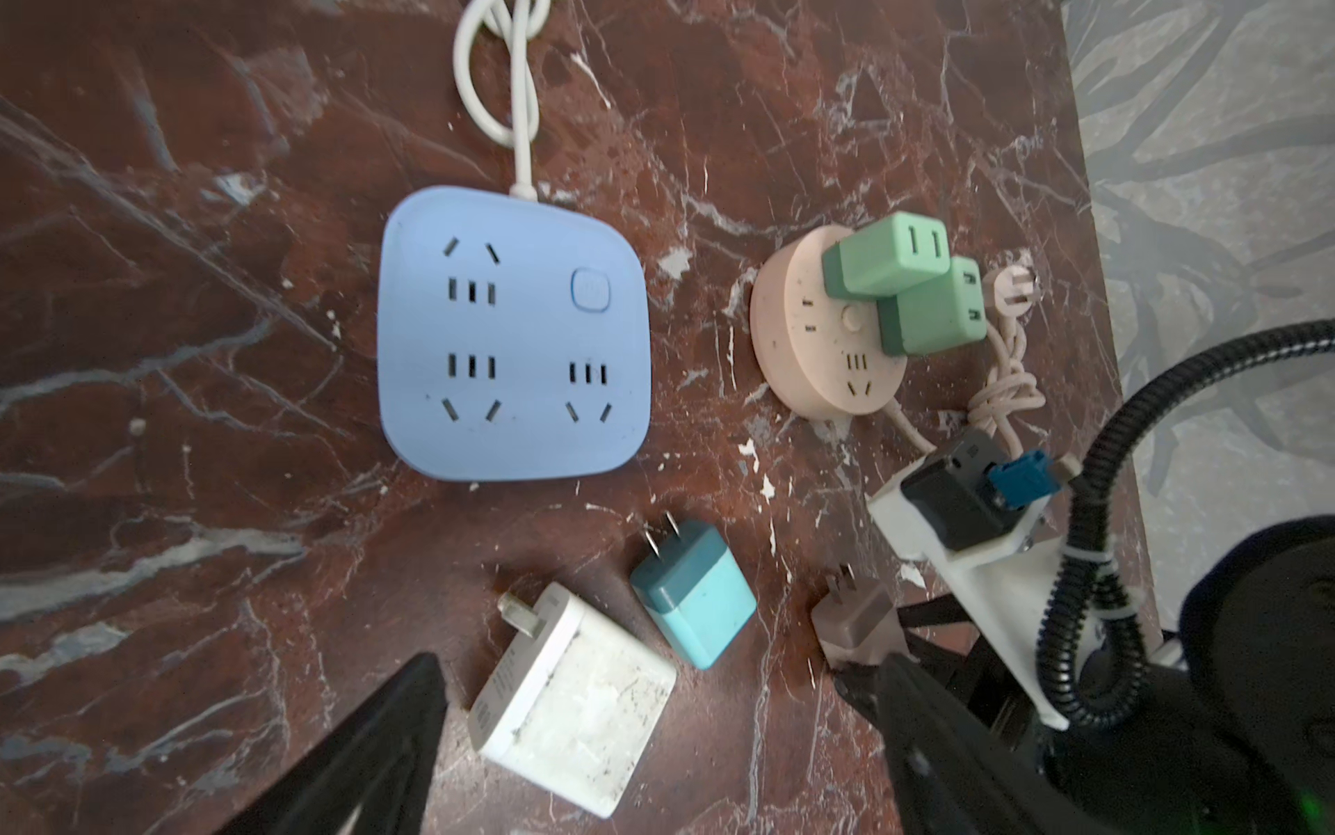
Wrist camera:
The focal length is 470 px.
Is the blue power strip at 513,332 over 4 cm wide? Yes or no?
yes

So if the teal charger at 694,592 were to go to where the blue power strip at 513,332 is, what's that move in the camera's left/right, up/down and forward/back?
left 6.8 cm, then up 9.8 cm, then back 2.9 cm

